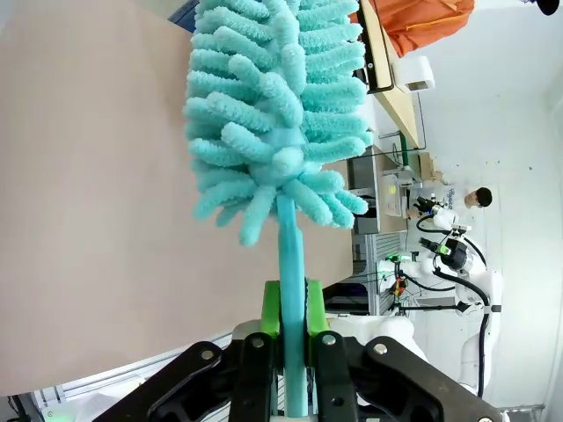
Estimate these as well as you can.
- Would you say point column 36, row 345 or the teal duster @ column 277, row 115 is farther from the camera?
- The more distant is point column 36, row 345.
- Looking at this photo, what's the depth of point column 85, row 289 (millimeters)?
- Estimated at 364mm.
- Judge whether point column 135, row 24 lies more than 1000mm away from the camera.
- no
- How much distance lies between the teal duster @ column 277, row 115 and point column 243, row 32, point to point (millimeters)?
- Roughly 39mm.
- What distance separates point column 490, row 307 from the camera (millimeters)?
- 857mm.
